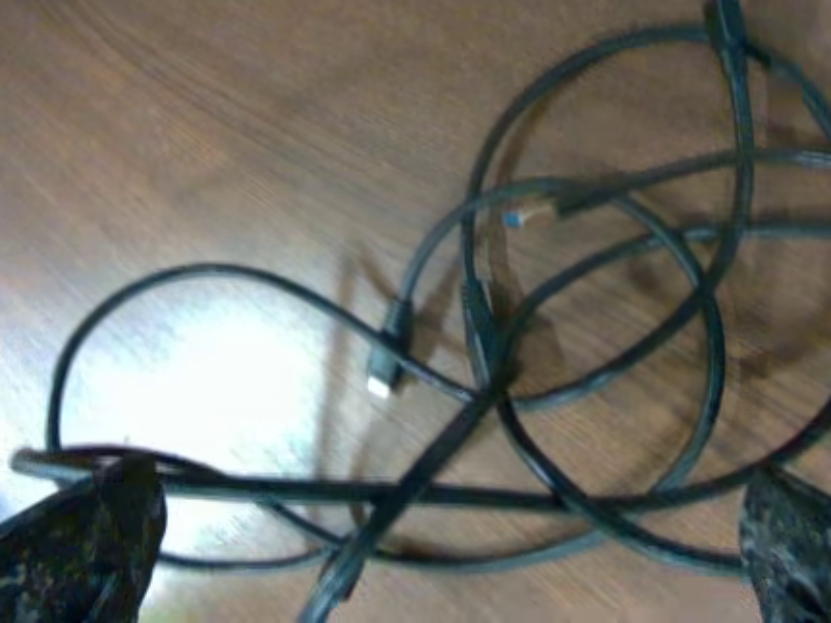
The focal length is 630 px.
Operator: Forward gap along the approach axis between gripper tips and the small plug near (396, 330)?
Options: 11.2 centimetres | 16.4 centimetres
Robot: 16.4 centimetres
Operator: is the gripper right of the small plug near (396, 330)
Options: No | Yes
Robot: Yes
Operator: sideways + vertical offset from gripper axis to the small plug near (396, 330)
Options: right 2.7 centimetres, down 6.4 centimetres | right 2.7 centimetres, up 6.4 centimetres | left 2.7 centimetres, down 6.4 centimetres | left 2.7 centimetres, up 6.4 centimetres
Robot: left 2.7 centimetres, down 6.4 centimetres
